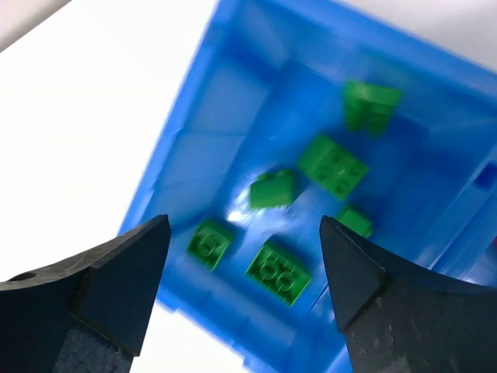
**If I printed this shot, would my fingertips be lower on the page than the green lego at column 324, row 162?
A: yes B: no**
A: yes

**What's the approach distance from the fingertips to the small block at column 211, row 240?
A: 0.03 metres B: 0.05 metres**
B: 0.05 metres

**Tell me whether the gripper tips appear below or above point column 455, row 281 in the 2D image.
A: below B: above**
B: above

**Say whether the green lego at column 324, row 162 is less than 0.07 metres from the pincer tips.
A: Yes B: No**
B: No

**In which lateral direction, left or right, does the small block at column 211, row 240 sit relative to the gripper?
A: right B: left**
B: left

